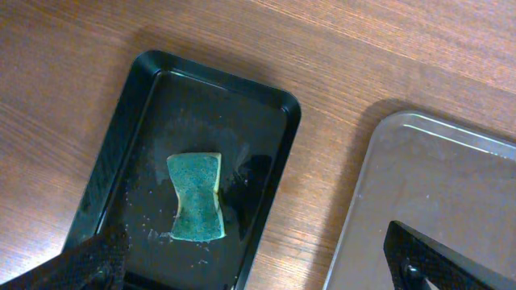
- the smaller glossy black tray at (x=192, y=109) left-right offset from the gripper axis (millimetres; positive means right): -79
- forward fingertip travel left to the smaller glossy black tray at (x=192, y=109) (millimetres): 231
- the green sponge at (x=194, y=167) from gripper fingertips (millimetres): 194
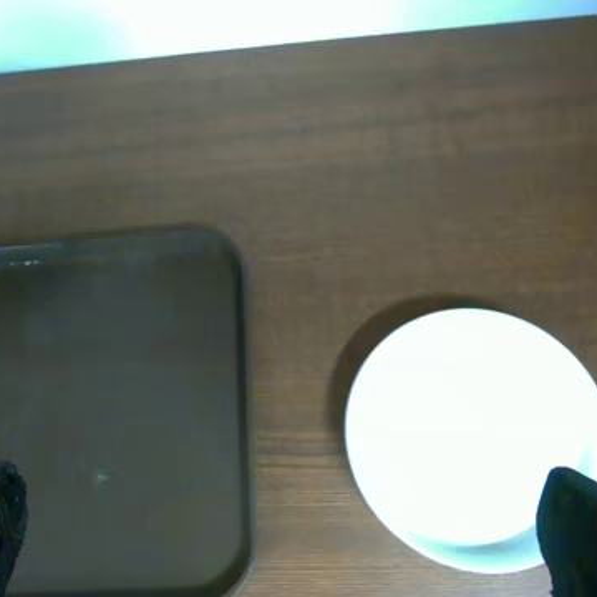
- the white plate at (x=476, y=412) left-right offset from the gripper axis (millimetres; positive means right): +152
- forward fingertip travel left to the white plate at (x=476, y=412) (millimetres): 273
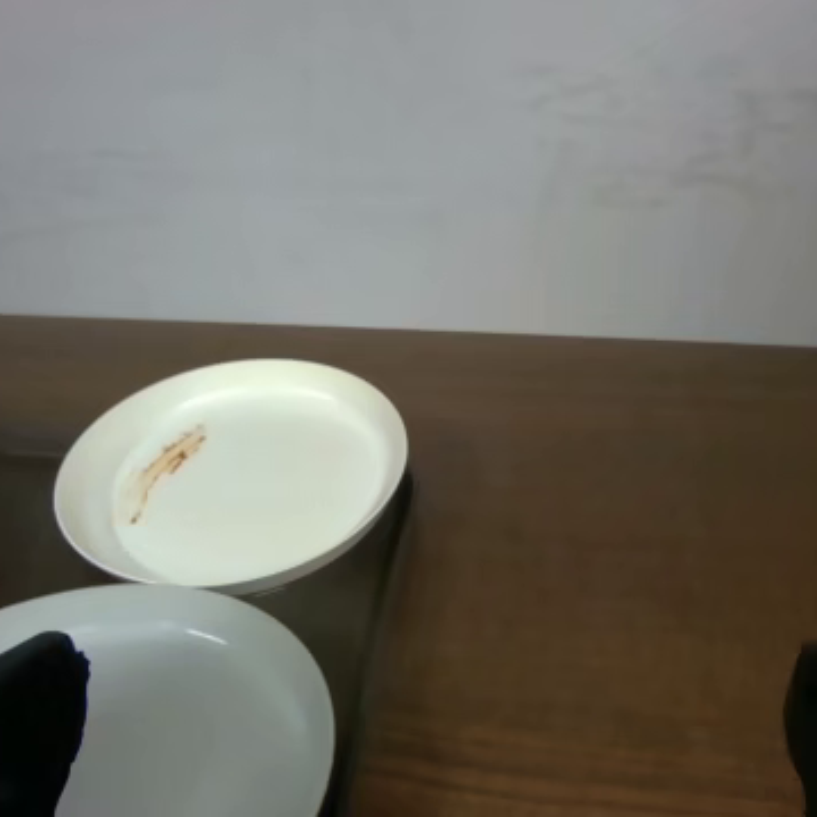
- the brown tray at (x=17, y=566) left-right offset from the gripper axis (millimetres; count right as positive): -213
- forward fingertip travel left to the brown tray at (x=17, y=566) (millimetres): 232
